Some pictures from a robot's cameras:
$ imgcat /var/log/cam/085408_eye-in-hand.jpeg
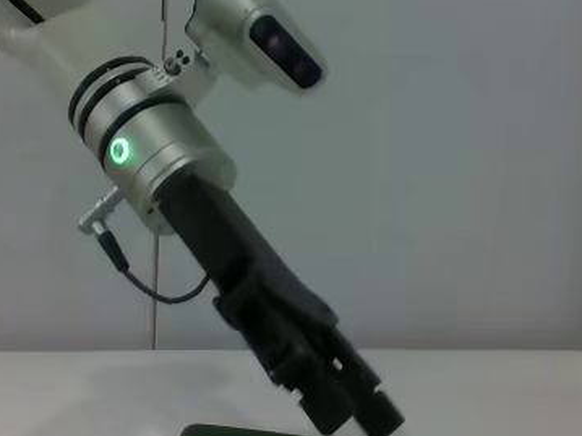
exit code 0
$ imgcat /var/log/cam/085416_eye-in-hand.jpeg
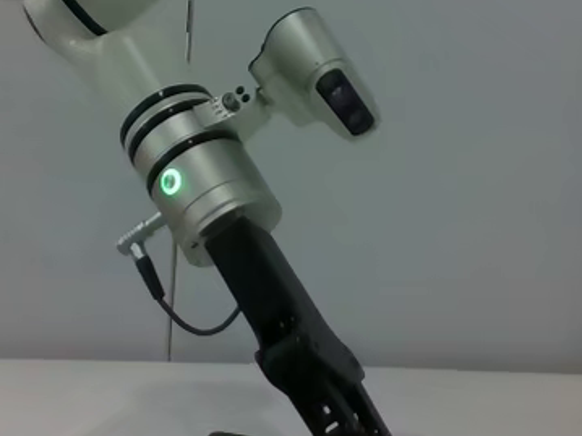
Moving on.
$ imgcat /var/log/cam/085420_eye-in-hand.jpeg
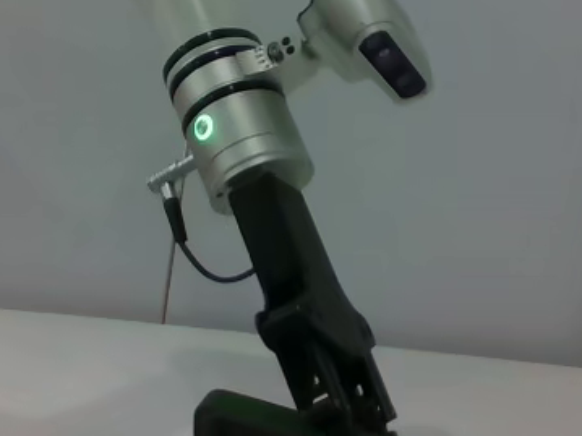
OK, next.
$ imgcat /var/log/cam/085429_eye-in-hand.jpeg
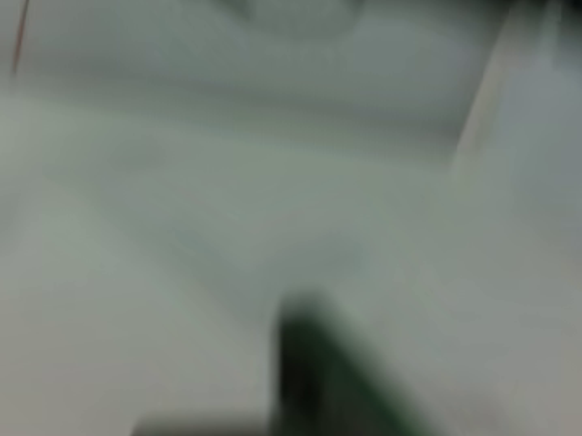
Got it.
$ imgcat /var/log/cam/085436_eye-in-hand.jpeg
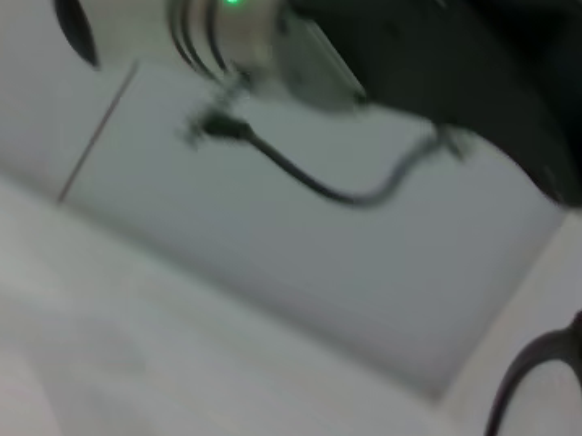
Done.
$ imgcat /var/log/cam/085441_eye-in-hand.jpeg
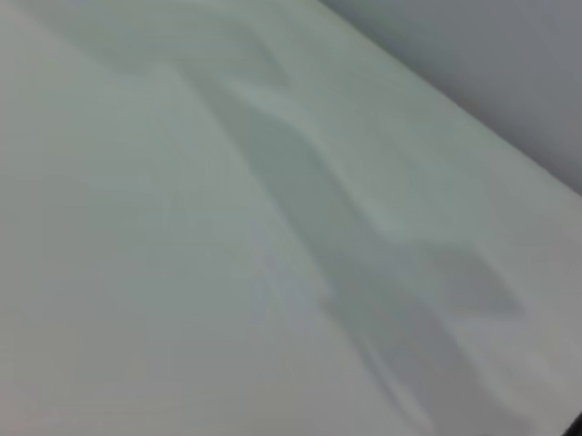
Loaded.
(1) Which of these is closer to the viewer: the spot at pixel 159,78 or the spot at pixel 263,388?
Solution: spot at pixel 263,388
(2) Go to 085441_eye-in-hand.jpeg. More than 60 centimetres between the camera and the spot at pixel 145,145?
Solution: No.
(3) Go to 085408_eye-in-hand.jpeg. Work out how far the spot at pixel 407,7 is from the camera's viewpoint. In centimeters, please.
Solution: 76.1
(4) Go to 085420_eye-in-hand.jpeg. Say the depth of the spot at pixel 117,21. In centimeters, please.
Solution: 72.5
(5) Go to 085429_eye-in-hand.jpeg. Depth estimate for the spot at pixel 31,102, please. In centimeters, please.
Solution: 71.8
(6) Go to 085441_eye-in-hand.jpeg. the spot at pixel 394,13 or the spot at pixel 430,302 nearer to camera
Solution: spot at pixel 430,302
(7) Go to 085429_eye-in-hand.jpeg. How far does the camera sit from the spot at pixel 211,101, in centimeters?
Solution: 75.9
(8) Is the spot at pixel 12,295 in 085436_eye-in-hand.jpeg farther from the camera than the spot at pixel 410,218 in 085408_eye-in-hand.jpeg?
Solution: No.
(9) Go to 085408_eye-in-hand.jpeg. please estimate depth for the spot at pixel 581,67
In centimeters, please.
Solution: 80.2
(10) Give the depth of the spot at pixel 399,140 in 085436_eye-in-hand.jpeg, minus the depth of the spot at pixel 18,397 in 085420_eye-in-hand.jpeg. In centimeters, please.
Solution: 18.3
